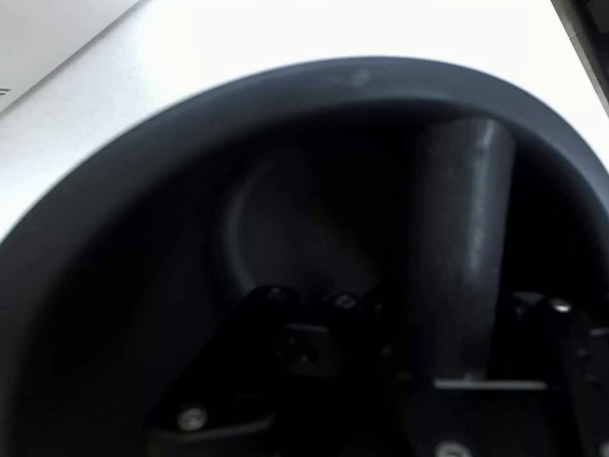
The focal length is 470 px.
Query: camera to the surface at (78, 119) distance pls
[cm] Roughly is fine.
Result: 48cm.
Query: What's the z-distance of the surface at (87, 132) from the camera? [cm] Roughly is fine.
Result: 48cm.
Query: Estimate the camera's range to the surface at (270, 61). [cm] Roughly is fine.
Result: 43cm.
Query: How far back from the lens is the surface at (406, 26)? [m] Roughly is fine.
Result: 0.40m.
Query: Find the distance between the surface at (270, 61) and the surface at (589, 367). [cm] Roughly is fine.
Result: 39cm.
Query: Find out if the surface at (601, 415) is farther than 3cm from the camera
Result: Yep.
